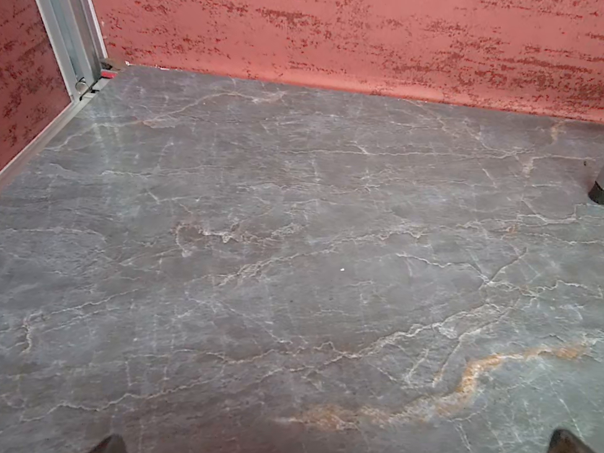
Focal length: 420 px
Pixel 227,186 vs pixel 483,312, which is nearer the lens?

pixel 483,312

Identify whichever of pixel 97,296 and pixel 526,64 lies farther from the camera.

pixel 526,64

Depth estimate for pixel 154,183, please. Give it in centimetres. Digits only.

31

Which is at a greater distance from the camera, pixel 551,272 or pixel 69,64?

pixel 69,64

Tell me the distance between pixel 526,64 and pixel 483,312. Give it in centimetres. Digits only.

28

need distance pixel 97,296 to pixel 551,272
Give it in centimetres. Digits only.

27

